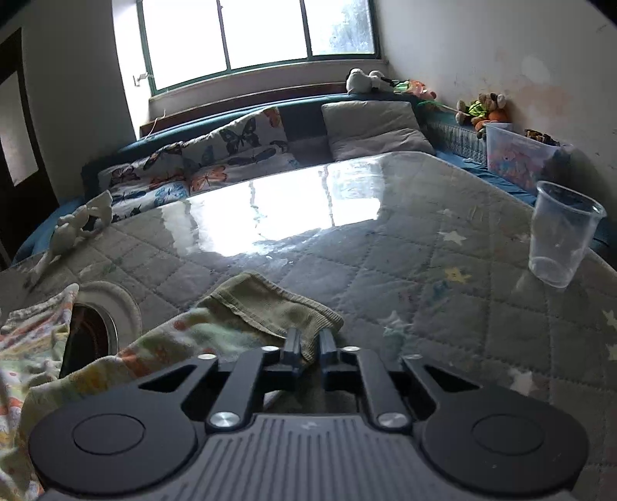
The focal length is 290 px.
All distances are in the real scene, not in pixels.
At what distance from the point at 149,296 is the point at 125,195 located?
1.447 m

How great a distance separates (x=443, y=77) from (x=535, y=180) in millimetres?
1140

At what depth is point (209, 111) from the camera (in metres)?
1.702

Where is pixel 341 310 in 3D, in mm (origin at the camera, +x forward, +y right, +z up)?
(200, 22, -31)

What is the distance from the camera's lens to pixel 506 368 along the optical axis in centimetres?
13.7

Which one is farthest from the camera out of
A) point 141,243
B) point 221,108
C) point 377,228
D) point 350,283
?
point 221,108

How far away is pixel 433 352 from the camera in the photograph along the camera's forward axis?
15.9cm

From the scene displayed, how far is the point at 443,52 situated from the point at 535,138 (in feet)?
3.397

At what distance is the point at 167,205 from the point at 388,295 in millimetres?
397

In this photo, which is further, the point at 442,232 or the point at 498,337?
the point at 442,232

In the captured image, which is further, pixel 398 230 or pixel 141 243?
pixel 141 243

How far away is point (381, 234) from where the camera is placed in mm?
273

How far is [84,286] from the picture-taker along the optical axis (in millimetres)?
272

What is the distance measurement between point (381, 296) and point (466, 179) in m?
0.290

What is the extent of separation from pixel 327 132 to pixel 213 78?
1.149m

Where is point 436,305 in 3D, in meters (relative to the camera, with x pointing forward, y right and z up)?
(0.190, 0.091, -0.028)

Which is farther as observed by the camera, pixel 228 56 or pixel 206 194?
pixel 228 56

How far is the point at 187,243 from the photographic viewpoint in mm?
311

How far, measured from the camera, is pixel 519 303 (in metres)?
0.174

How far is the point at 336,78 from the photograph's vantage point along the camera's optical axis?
6.856ft

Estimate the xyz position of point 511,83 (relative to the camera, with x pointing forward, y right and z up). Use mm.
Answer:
(1021, 1109, 1005)

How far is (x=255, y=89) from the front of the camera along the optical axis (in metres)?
1.982

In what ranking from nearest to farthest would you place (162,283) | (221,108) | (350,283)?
(350,283), (162,283), (221,108)
